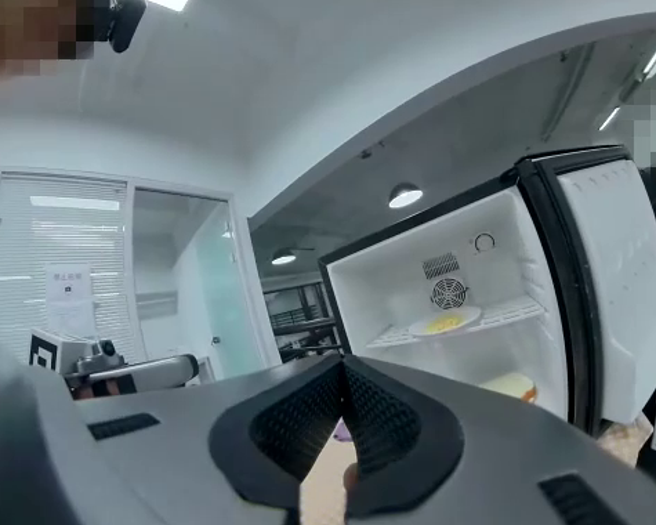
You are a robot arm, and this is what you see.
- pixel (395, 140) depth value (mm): 2674
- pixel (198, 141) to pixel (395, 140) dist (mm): 2545
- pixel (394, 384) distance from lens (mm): 76
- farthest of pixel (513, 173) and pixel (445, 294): pixel (445, 294)
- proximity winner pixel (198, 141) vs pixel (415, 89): pixel (415, 89)
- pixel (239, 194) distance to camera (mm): 2094
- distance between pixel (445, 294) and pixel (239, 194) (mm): 2193
